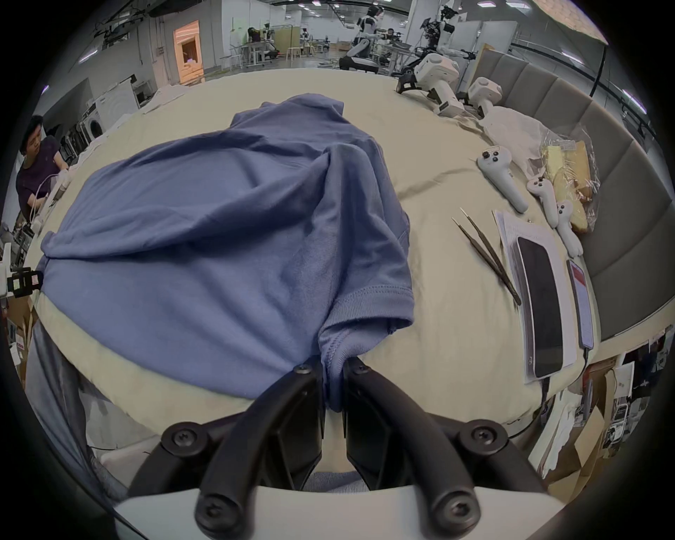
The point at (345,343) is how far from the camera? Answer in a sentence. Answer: It's roughly 4.0 inches from the lens.
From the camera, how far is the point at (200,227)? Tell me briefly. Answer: Estimated at 5.0 inches.
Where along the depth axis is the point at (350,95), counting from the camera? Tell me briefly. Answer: Depth: 13.9 inches.
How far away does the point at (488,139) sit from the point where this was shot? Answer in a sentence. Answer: The depth is 13.9 inches.
